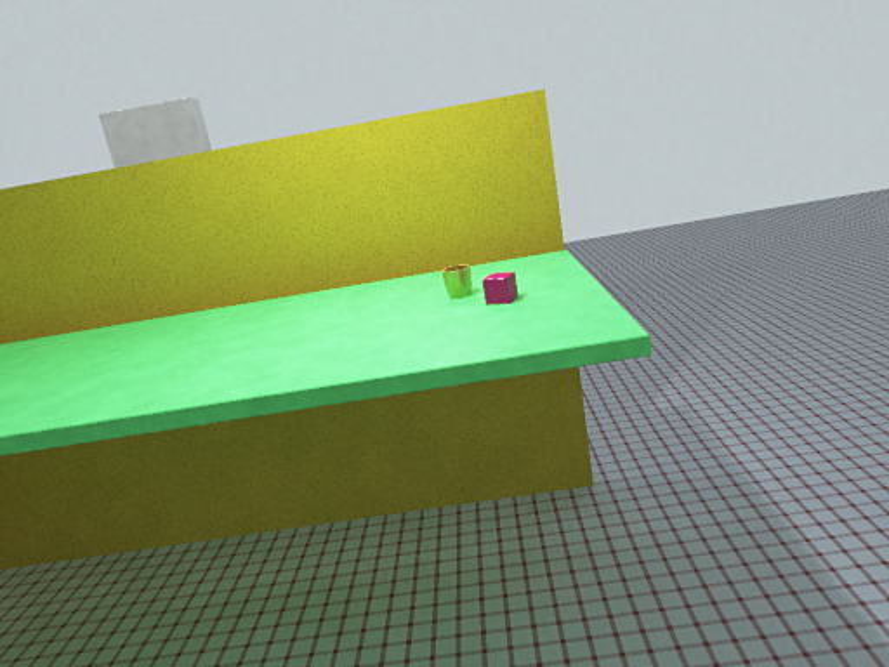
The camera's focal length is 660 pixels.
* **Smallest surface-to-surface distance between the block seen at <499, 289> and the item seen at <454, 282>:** 6 cm
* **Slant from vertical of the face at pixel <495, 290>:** 0 deg
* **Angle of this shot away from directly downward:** 74 deg
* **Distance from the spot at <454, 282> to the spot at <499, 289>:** 12 cm
